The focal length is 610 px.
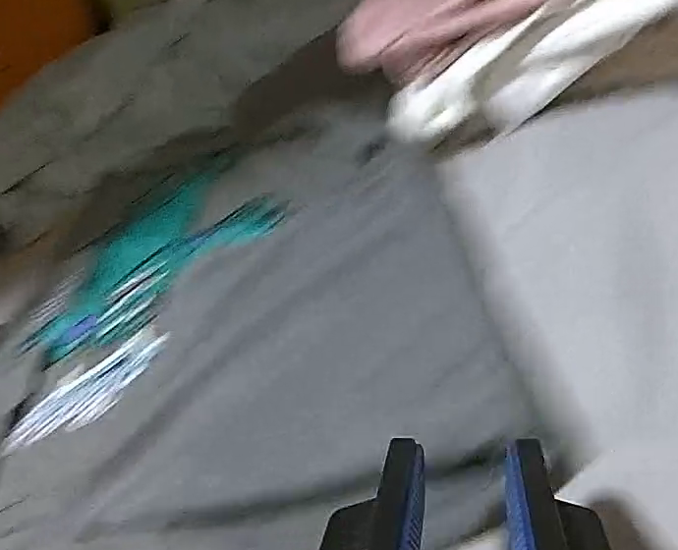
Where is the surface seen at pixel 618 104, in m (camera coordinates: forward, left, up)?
(0.265, -0.133, 0.086)

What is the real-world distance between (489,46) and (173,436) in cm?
23.5

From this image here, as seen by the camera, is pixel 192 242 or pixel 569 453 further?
pixel 192 242

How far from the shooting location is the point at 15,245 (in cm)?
84.6

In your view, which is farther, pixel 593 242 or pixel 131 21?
pixel 131 21

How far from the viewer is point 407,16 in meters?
0.31

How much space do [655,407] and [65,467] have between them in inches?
10.65

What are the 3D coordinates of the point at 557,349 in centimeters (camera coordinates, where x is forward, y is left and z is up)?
(17.2, -6.5, -2.2)

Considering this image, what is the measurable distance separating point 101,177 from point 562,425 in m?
0.78

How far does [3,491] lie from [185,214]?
264 millimetres

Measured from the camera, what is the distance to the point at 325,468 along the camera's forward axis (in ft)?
0.57

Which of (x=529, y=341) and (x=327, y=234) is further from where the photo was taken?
(x=327, y=234)

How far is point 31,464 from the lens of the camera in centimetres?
29.9

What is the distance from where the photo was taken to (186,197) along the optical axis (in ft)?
1.72

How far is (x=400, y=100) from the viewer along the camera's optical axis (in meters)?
0.33

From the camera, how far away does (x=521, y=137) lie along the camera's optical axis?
288mm

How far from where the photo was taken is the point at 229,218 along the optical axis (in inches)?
16.41

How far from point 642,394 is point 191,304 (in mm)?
252

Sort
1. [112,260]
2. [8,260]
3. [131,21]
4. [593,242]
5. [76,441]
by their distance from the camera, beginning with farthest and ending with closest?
[131,21] → [8,260] → [112,260] → [76,441] → [593,242]

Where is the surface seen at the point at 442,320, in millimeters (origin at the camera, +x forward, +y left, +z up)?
(199, -34, -15)

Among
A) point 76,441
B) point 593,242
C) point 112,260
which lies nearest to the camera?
point 593,242

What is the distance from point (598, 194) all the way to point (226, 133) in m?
0.51

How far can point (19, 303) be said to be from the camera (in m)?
0.59
